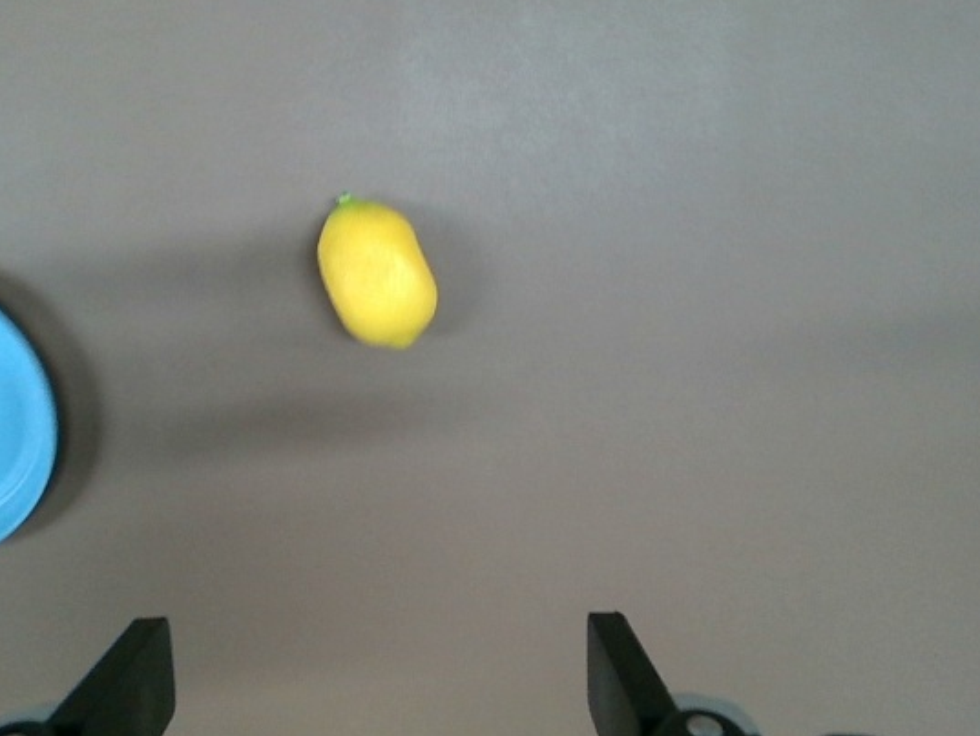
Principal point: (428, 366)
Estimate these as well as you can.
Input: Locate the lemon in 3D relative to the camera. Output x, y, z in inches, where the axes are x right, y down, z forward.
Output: (-1.2, -2.3, 15.6)
